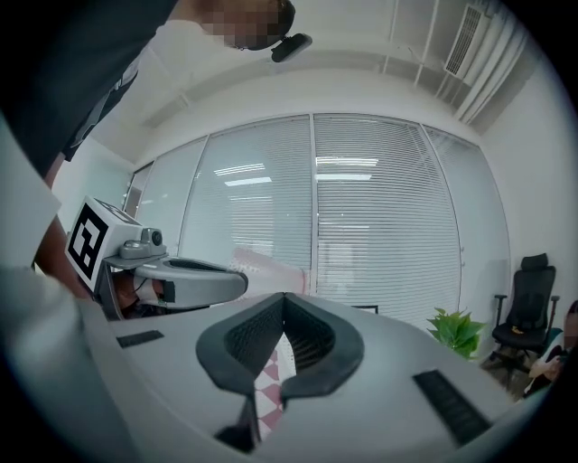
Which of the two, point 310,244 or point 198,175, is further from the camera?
point 198,175

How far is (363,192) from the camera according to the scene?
78.2cm

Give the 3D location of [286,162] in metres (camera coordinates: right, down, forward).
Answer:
(-0.009, -0.479, 0.933)

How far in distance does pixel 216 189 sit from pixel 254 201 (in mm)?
385

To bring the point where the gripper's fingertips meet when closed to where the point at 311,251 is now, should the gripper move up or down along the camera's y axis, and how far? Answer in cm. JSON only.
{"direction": "down", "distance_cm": 8.4}

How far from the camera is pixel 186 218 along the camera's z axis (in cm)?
102.0

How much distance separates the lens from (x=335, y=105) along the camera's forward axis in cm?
95.2

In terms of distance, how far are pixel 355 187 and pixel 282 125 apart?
84.1 centimetres

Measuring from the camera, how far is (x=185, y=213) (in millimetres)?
1031

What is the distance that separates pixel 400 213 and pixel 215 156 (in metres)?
1.55

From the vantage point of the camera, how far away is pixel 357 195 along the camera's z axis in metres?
0.79

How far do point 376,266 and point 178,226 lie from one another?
153.8 centimetres

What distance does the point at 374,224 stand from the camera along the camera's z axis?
0.73 meters

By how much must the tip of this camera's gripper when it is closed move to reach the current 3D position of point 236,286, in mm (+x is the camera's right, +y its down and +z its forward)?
(-45, 5, 18)

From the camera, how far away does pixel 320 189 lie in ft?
2.75

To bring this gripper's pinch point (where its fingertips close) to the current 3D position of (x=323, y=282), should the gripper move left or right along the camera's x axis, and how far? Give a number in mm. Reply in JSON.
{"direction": "right", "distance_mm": 207}

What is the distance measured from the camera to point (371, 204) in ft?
2.48

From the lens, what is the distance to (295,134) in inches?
38.49

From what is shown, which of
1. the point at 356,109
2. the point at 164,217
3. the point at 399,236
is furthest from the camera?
the point at 164,217

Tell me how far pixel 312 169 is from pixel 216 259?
0.92 m

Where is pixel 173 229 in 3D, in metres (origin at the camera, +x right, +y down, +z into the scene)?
(-1.047, 0.010, 1.033)

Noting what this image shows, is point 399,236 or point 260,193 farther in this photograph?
point 260,193

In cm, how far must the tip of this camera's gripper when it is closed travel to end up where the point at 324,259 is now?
68.6

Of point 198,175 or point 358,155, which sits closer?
point 358,155

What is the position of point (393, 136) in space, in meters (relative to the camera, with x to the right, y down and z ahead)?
(0.863, -0.755, 0.819)

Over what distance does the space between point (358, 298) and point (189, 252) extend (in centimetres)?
123.3

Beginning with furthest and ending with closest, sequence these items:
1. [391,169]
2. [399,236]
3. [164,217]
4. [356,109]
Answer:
[164,217] > [356,109] > [391,169] > [399,236]
